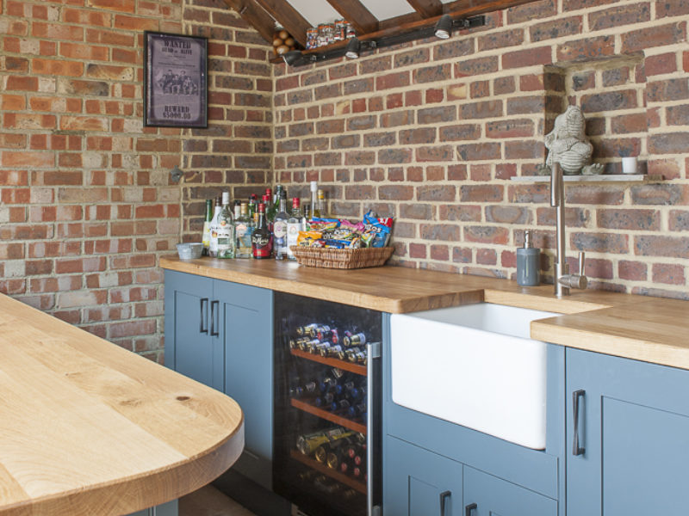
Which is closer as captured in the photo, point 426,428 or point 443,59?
point 426,428

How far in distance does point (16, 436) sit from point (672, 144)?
1.89 meters

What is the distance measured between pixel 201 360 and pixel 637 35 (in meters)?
2.15

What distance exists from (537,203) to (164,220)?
1.87 meters

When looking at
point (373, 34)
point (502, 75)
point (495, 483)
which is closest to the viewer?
point (495, 483)

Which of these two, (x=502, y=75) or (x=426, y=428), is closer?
(x=426, y=428)

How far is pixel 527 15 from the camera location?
2.51 metres

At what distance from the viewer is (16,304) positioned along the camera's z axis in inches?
97.6

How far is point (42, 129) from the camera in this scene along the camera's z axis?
10.6 feet

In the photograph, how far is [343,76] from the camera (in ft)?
11.0

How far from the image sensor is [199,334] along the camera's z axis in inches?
126

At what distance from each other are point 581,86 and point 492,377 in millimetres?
1193

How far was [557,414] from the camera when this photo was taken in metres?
1.67

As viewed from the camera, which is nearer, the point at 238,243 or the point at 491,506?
the point at 491,506

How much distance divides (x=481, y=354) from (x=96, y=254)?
7.16 feet

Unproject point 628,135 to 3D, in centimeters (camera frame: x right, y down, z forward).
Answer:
(92, -40, 231)

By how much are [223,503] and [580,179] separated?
1.97 metres

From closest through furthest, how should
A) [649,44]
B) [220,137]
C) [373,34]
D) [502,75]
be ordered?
[649,44] < [502,75] < [373,34] < [220,137]

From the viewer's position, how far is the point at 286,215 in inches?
137

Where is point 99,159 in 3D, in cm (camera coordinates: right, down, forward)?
(-115, -46, 335)

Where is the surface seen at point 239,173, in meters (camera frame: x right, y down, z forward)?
(-0.55, -0.44, 3.74)

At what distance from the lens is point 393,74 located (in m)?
3.08

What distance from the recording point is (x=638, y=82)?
7.52 feet
